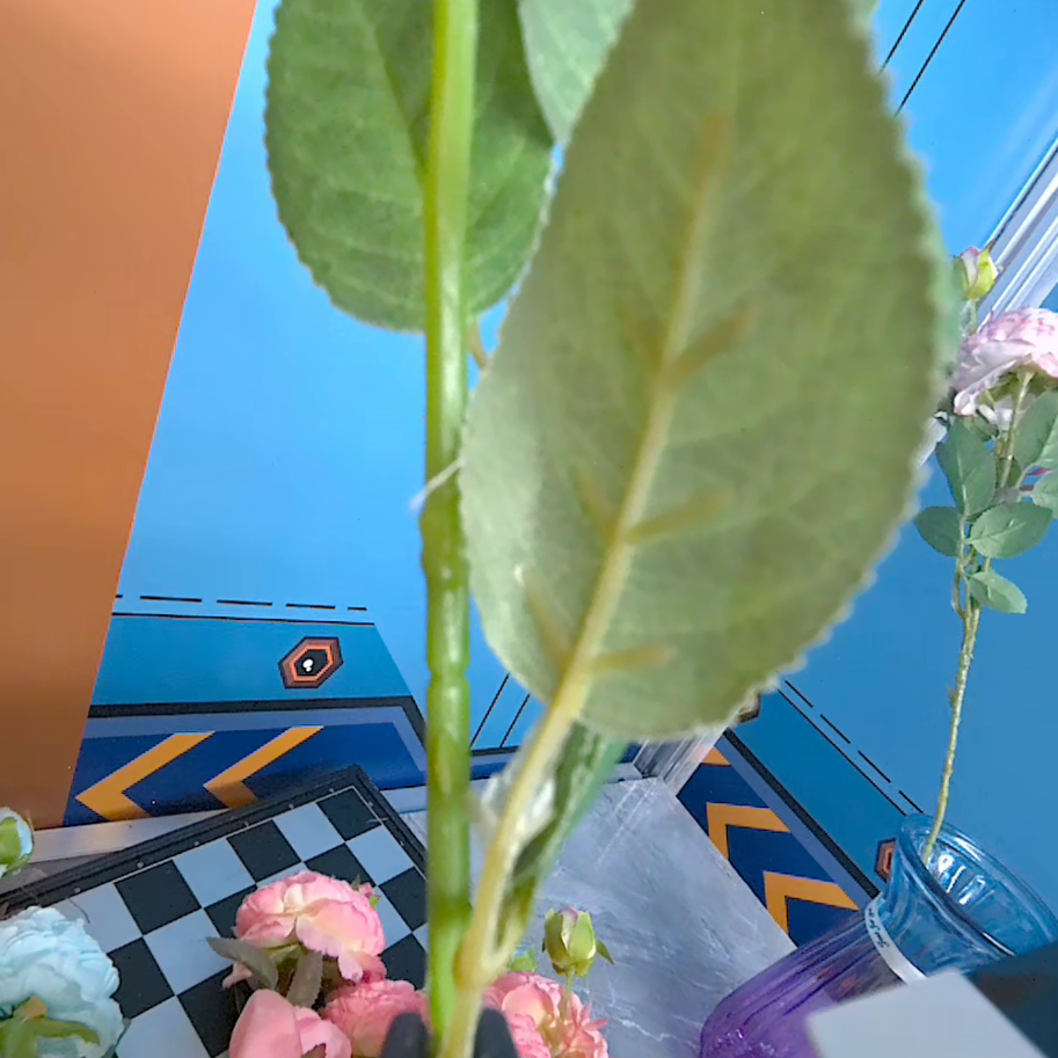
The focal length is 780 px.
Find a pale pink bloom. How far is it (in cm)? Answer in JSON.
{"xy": [309, 910], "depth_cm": 38.6}
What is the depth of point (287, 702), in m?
0.541
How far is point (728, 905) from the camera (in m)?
0.702
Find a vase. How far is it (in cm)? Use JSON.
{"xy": [951, 916], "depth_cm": 41.6}
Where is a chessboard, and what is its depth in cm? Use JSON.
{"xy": [155, 896], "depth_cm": 42.8}
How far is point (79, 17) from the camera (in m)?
0.276
